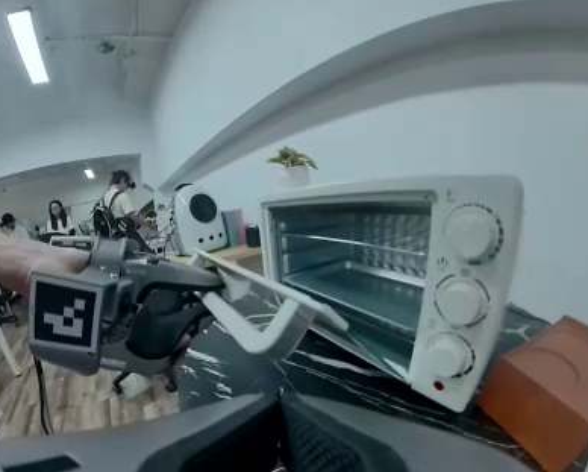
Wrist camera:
please estimate depth for the handle at (259,342)
(Unit: cm) Round it. Answer: Somewhere near 15cm.
I'm checking: the spot at pixel (475,207) further than 9cm from the camera? Answer yes or no. Answer: yes
Range to the spot at pixel (456,178)? (Unit: cm) Round it. Answer: Its depth is about 18cm.
I'd like to know the distance between the spot at pixel (320,301) and the handle at (259,342). (Unit: cm) Round it. Answer: I'd say 25cm.
The spot at pixel (405,283) and the spot at pixel (190,222): distance? (Unit: cm) Round it. Answer: About 116cm.
How far off is the spot at pixel (203,389) from whoever took this picture? (Unit: cm) Round it. Answer: 28cm.
Is the distance from the camera to the spot at pixel (190,222) smaller than the distance from the camera to the spot at pixel (309,131)? Answer yes or no. Answer: no
what is distance between the spot at pixel (456,178) and the spot at pixel (203,389)
(Unit: cm) Round it. Answer: Roughly 40cm.
